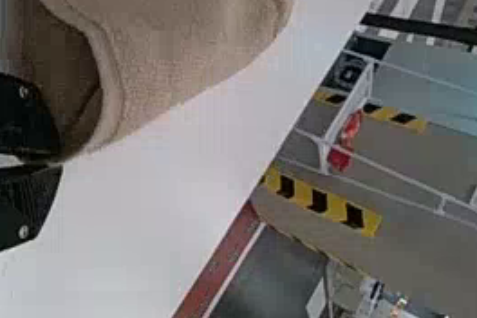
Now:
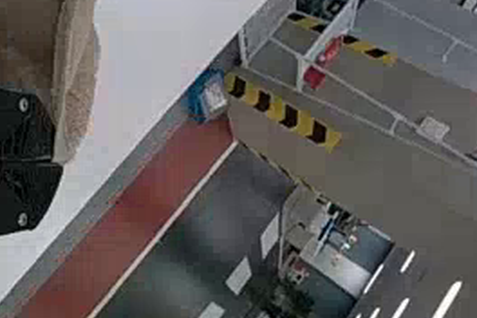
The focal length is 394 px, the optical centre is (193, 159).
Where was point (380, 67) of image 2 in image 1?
[410, 134]
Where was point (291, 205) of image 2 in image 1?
[335, 266]
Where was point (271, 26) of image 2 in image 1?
hidden
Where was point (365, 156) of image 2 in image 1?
[413, 240]
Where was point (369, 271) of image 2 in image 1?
out of view
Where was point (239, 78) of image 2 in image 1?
hidden
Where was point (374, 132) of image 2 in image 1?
[421, 213]
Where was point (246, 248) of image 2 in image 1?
out of view
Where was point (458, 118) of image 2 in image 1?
out of view
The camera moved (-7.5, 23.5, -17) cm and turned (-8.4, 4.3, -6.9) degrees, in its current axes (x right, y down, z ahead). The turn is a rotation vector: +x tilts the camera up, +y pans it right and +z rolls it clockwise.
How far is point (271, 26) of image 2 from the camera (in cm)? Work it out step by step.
In image 1: hidden, so can't triangulate
Estimated depth ≈ 245.3 cm
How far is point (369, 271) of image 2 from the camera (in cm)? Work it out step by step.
In image 1: out of view, so can't triangulate
Estimated depth ≈ 1236.7 cm
